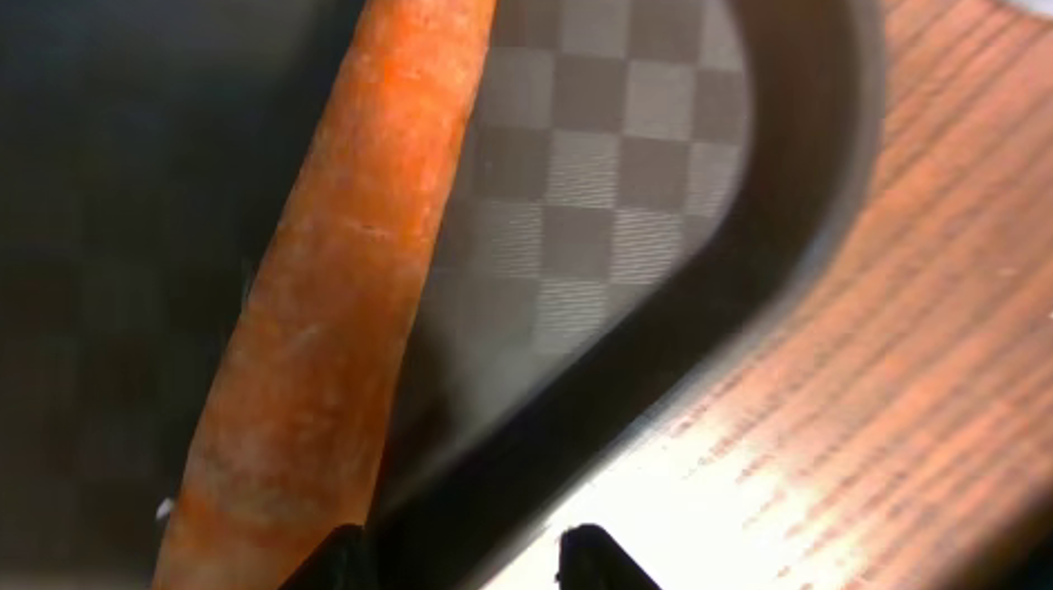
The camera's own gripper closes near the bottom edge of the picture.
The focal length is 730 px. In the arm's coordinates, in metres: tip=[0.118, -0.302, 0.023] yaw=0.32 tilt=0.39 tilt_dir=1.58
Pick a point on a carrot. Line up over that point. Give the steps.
Carrot: at (347, 284)
Spot straight below the gripper: (435, 494)
Offset right in the picture ≈ -0.013 m
Offset up in the picture ≈ 0.036 m
Picture right, in the arm's axes = (cos(yaw), sin(yaw)) = (cos(0.32), sin(0.32)) = (0.949, 0.315)
Picture up, in the arm's axes = (-sin(yaw), cos(yaw)) = (-0.315, 0.949)
Move = offset right × picture right + offset up × picture up = -0.013 × (0.949, 0.315) + 0.036 × (-0.315, 0.949) = (-0.024, 0.030) m
Target = tip + move = (0.118, -0.302) + (-0.024, 0.030) = (0.094, -0.272) m
Distance to move = √((-0.024)² + 0.030²) = 0.038 m
Lined up before moving (within 0.02 m)? 0.038 ≥ 0.02, so no
